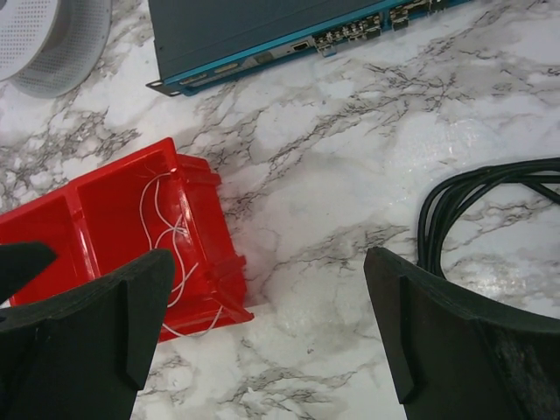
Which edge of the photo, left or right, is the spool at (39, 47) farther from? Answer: Right.
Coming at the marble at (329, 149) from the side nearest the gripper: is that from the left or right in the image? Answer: Left.
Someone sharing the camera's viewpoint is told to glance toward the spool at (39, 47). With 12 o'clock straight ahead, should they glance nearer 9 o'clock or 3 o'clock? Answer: 9 o'clock.
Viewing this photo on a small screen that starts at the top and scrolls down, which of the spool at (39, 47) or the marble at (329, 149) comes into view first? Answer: The spool.
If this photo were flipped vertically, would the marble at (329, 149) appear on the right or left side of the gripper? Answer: Right.
